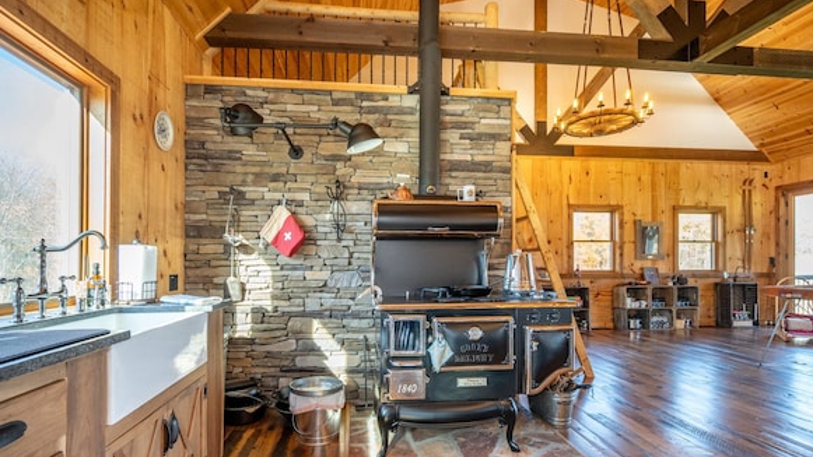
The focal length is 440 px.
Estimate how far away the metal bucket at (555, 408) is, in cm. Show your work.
Endpoints: (527, 398), (577, 398)
Real span ≈ 33.9 cm
Span in pixels = 577 − 527 = 50 px
Depth = focal length × real span / span in pixels = 440 × 33.9 / 50 = 298.3 cm
